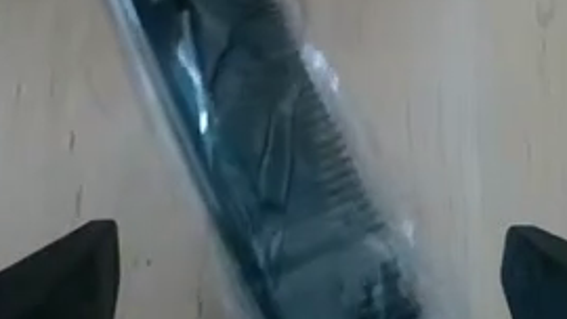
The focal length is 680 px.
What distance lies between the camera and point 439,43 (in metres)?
0.14

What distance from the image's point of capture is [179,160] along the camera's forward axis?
12.4cm

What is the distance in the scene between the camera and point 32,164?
0.12 m

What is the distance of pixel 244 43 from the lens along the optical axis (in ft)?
0.42

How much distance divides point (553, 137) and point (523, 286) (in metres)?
0.05

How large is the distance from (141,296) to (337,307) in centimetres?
3.4

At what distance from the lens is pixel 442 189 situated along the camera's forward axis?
132 mm

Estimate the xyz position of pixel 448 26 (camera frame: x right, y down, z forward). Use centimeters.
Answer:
(3.4, -2.7, 14.0)

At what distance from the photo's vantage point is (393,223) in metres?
0.13

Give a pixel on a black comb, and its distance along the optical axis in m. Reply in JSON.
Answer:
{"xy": [244, 141], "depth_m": 0.125}

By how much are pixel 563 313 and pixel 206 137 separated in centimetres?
6.6

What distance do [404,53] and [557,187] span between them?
40 mm

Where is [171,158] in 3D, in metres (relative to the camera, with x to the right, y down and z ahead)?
(-0.021, 0.000, 0.124)

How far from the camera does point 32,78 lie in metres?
0.12

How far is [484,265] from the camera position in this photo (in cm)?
12.9
